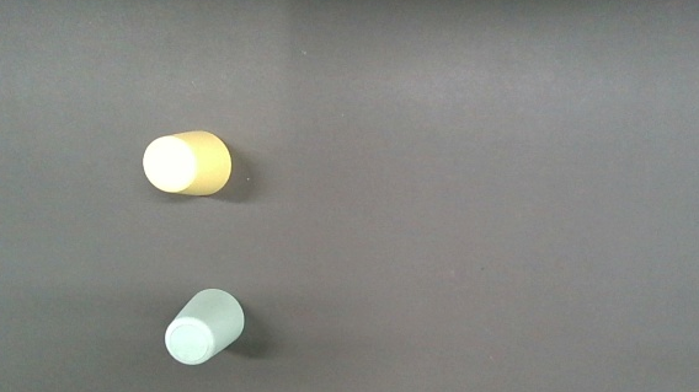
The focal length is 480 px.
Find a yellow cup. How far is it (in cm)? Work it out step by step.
Location: (188, 164)
Edges: (187, 132), (187, 194)
Apparent span = 194 - 132 = 62 px
True span ≈ 6.8 cm
Distance = focal length * true span / apparent span = 480 * 6.8 / 62 = 52.6 cm
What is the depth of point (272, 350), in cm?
61.2
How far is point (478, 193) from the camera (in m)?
0.559
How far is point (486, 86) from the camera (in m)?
0.533
